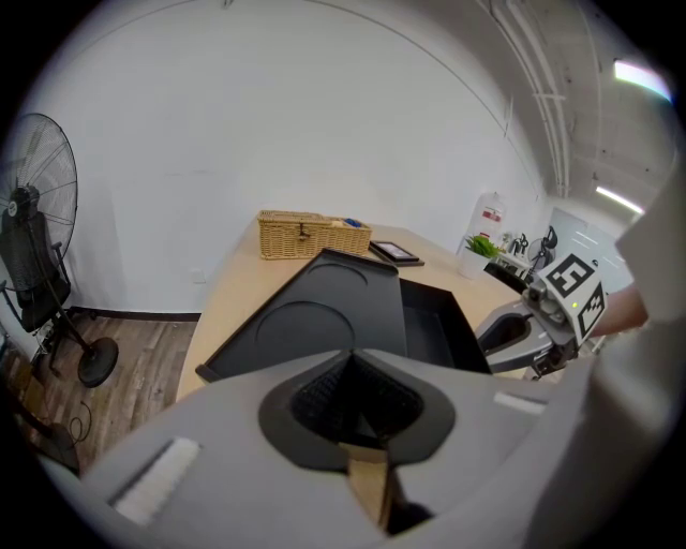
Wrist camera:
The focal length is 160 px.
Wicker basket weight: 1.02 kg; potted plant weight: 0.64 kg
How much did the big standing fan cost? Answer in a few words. Can't tell from the photo
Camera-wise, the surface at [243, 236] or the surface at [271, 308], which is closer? surface at [271, 308]
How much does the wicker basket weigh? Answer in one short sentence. The wicker basket weighs 1.02 kg.
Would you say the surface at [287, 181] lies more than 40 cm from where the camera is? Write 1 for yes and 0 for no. 1
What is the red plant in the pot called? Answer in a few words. The plant is green, not red
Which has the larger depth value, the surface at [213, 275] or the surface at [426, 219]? surface at [426, 219]
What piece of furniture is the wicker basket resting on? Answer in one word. Table
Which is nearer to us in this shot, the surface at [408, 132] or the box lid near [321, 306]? box lid near [321, 306]
